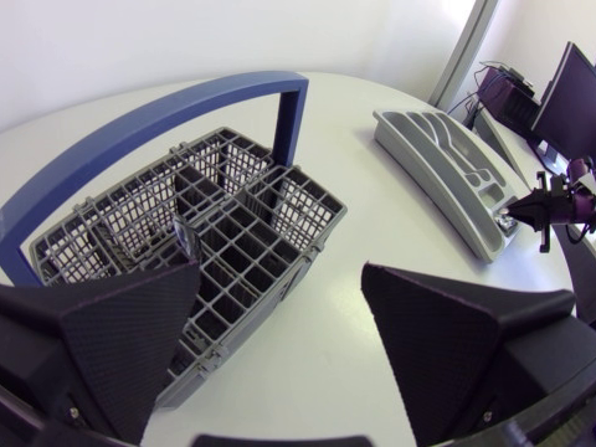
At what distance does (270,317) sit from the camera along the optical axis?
281 mm

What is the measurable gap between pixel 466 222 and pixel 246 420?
41.3 cm

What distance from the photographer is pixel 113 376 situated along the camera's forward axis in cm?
5.0

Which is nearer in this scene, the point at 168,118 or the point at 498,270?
the point at 168,118

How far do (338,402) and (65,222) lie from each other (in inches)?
11.35

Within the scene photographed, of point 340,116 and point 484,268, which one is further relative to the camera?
point 340,116

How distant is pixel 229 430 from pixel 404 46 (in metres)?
1.135

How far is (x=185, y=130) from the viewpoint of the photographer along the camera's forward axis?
0.425 meters

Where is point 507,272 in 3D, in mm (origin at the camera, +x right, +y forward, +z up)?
(387, 411, -98)

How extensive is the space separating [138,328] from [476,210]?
54.1 centimetres

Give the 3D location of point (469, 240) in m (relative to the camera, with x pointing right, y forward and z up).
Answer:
(0.290, 0.412, -0.033)

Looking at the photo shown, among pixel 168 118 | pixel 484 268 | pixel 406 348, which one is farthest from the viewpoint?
pixel 484 268

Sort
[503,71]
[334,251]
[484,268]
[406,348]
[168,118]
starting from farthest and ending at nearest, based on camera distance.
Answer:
[503,71] > [484,268] > [334,251] > [168,118] > [406,348]

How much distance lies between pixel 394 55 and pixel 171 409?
1110 mm

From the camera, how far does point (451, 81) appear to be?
0.733 metres

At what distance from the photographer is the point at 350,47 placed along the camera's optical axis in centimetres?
72.7

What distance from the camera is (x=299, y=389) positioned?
0.793 ft

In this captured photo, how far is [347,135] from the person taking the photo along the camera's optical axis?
52.7 centimetres

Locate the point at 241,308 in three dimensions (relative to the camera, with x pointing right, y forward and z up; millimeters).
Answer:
(-33, 160, -51)

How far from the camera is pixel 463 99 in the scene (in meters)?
1.070

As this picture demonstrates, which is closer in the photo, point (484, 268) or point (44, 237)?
point (44, 237)

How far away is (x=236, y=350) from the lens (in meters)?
0.250

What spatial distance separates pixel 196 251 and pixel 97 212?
0.088 m
